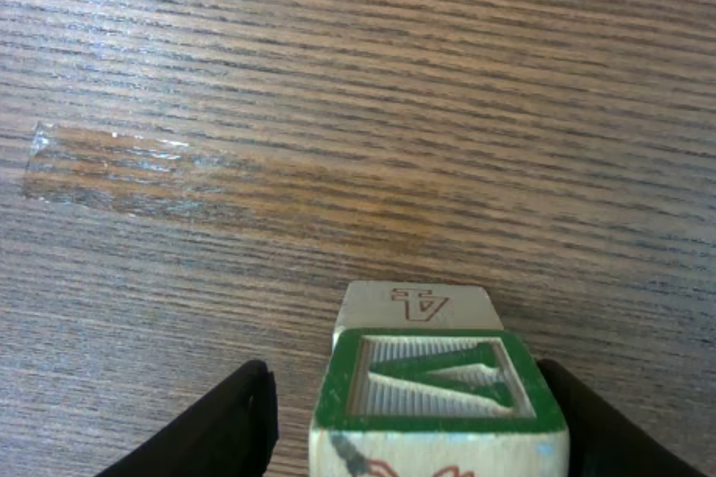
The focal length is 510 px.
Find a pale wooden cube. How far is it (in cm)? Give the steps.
Position in the image: (440, 418)
Endpoints: (317, 408), (557, 408)
Size in the image = 557 − 317 = 240 px
Real size ≈ 3.1 cm
Distance = focal length × real size / size in the image = 510 × 3.1 / 240 = 6.6 cm
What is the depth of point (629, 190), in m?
0.112
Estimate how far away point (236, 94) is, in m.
0.110
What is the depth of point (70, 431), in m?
0.123
